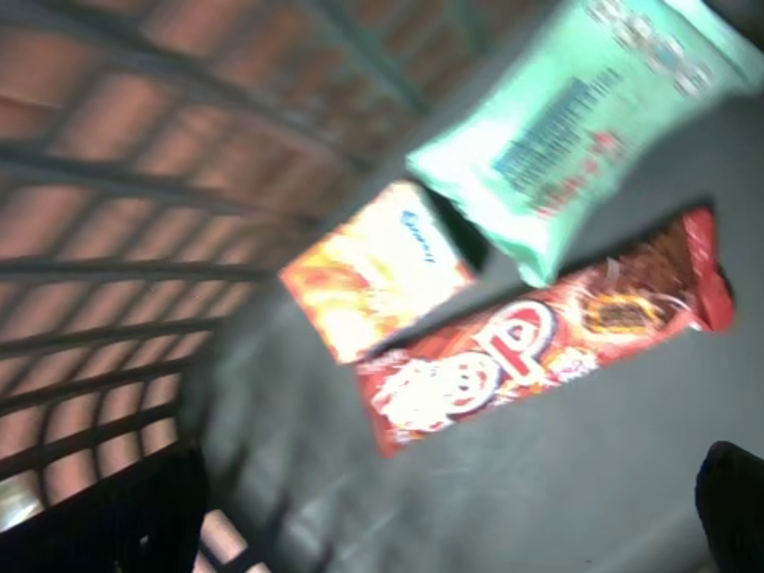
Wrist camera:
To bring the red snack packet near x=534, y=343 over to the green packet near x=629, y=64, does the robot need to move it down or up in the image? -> up
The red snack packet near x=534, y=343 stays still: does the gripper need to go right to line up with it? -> yes
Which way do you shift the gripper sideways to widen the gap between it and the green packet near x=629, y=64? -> left
